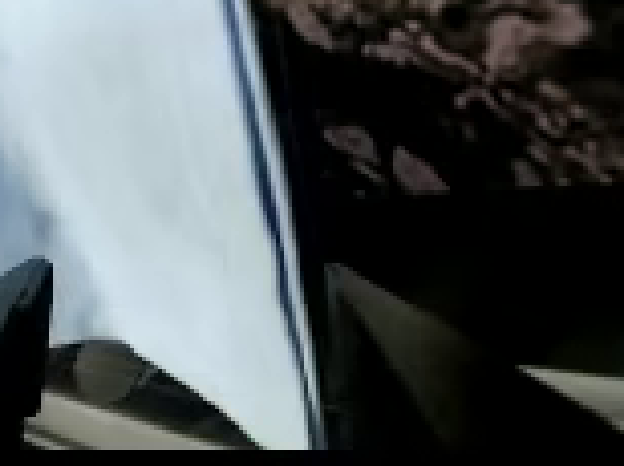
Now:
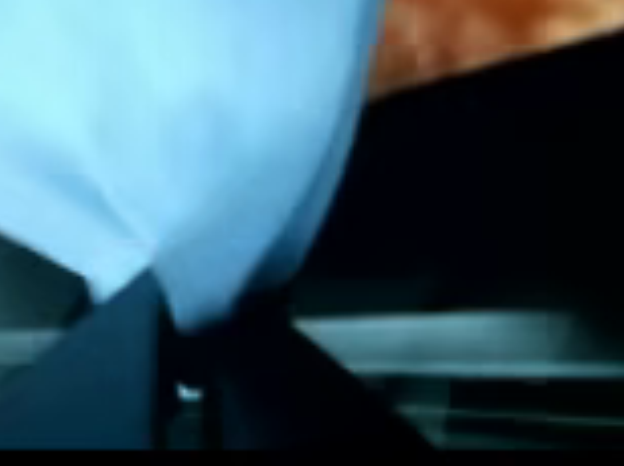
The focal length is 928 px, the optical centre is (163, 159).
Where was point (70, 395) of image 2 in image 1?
on the gripper
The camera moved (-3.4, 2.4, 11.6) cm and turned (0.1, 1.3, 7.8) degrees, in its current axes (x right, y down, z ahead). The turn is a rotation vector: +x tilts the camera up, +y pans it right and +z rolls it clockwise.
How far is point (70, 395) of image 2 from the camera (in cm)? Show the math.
Match in image 1: it moves with the camera, so can't triangulate
Depth ≈ 10.6 cm
